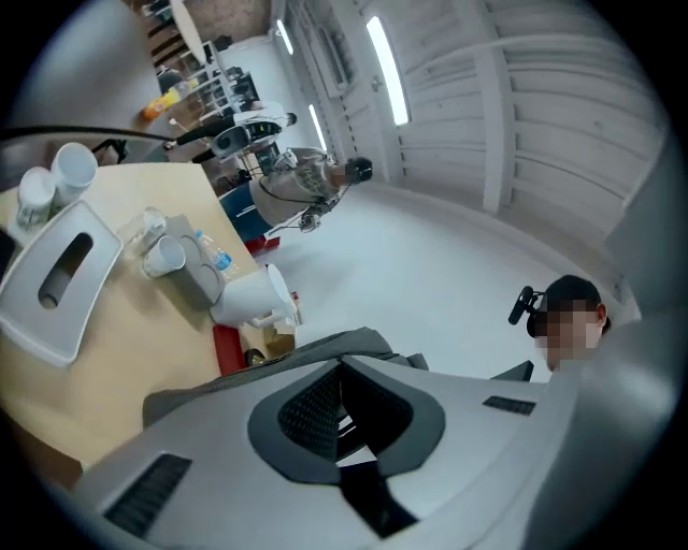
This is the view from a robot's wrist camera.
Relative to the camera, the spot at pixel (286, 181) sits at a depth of 105 cm.
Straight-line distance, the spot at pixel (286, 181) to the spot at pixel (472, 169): 198 cm.
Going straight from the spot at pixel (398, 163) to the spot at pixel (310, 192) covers 213 cm.
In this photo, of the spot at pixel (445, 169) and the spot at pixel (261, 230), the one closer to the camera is the spot at pixel (261, 230).
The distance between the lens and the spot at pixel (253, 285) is 44 cm.
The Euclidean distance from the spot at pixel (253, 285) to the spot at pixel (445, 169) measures 248 cm.
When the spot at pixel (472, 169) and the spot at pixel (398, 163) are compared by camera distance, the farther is the spot at pixel (398, 163).
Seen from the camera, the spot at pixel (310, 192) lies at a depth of 115 cm.
